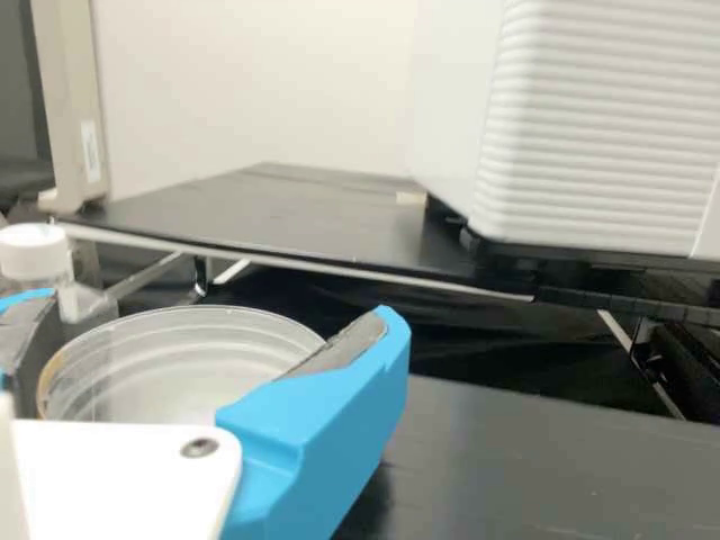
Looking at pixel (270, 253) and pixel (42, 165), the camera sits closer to pixel (270, 253).
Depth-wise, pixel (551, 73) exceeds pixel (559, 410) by 7 cm.
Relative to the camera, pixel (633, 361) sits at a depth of 62 cm.
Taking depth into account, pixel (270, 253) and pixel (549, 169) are 21 cm apart.
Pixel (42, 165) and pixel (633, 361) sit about 68 cm from each other.
